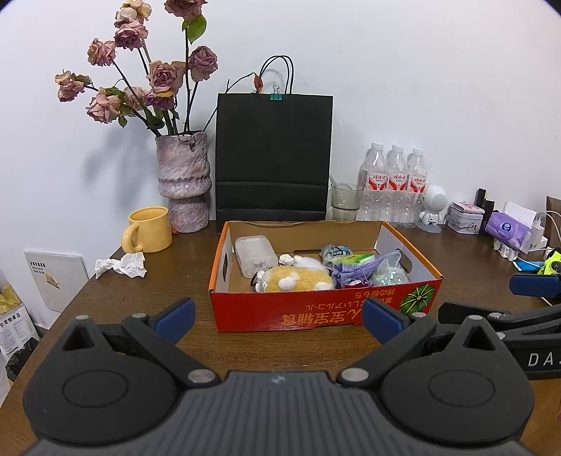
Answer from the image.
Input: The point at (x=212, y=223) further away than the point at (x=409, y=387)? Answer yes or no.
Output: Yes.
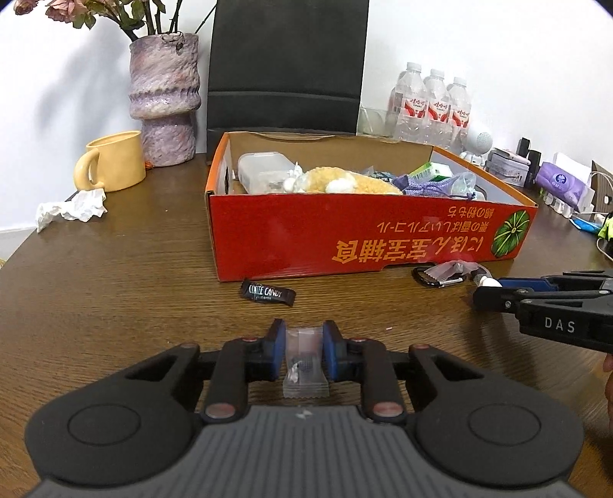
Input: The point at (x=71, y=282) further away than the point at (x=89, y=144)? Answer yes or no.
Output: No.
